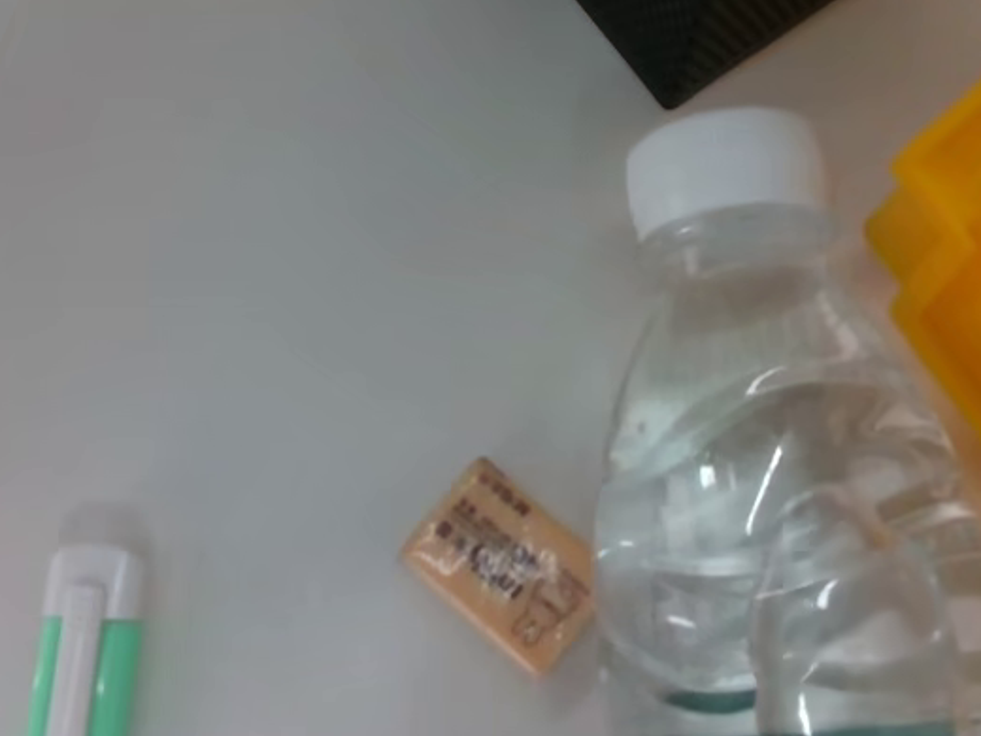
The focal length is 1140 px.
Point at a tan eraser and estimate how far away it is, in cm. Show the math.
Pixel: (487, 550)
Opposite edges: (438, 506), (582, 630)
Span in the image = √((582 − 438)² + (630 − 506)²) = 190 px
Physical span ≈ 3.2 cm
Depth = focal length × physical span ÷ span in the image = 1140 × 3.2 ÷ 190 = 19.2 cm
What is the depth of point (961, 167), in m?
0.158
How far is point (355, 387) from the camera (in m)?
0.209
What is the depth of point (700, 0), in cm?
19.1
